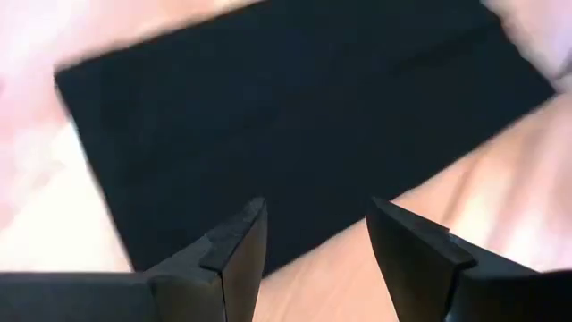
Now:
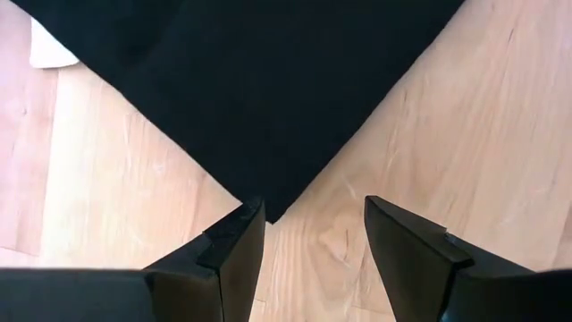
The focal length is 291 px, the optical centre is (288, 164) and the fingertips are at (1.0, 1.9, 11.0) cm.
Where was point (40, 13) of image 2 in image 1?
[82, 123]
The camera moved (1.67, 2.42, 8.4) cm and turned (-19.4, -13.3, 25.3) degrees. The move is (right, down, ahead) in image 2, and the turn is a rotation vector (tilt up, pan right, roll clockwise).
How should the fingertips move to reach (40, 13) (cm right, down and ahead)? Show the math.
Same point in image 1: (82, 123)
Lens distortion: small
Corrected for the turn = (82, 123) rotated by (19.4, 13.3, -25.3) degrees = (143, 105)
Parallax in x = 143 - 40 = 103 px
Pixels from centre = 143 - 288 = -145 px
Depth = (focal length · move right - pixels from centre · move ahead) / parallax = (291 · 1.67 - (-145) · 8.4) / 103 = (485.97 - (-1218)) / 103 = 1703.97 / 103 = 16.5 cm
Right of the camera ≈ -14.2 cm
Down from the camera ≈ -8.6 cm
From the fingertips = (right, down, depth) - fingertips = (-14.2, -8.6, 16.5) - (1.0, 1.9, 11.0) = (-15.2, -10.5, 5.5) cm
If I closed now, would that point be between the fingertips? no
